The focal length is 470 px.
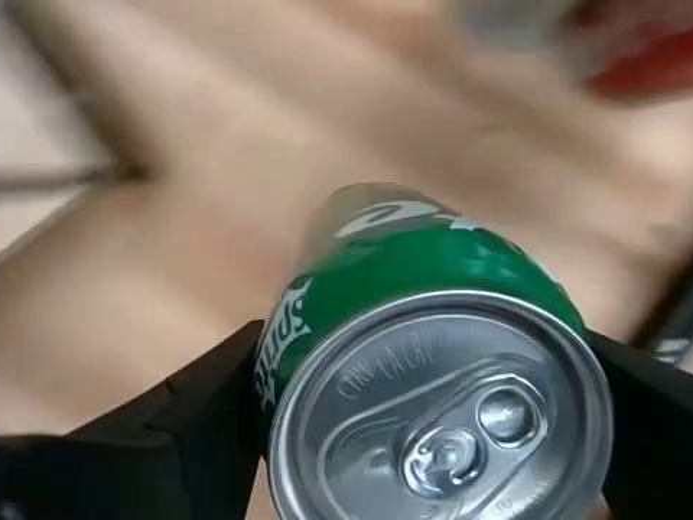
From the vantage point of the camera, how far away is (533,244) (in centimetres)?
23.7

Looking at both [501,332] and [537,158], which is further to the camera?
[537,158]

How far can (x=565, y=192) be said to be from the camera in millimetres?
230

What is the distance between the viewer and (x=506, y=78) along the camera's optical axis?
0.223 m

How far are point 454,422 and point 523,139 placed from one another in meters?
0.193

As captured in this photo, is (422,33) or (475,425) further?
(422,33)

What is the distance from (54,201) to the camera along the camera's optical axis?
218mm

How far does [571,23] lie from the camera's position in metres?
0.211

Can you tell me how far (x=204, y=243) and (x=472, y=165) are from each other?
0.485 feet

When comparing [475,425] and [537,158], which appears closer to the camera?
[475,425]

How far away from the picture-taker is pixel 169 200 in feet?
0.838

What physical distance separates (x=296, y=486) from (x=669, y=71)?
188 mm

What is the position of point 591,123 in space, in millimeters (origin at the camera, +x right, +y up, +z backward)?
(121, 68, -222)

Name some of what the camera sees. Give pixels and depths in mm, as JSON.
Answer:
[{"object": "green can", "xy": [432, 332], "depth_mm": 68}]

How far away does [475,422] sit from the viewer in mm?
70

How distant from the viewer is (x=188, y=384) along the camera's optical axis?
0.240 ft

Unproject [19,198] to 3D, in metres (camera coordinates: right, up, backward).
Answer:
(-0.145, 0.027, -0.218)

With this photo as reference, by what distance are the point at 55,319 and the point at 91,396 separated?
0.162 ft
